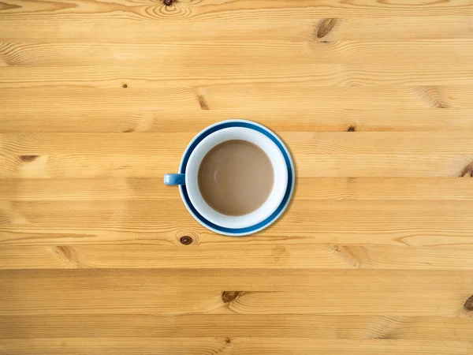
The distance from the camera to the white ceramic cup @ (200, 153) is 61.3 cm.
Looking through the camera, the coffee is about 64.6 cm away.
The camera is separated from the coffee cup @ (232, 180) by 64.6 cm.
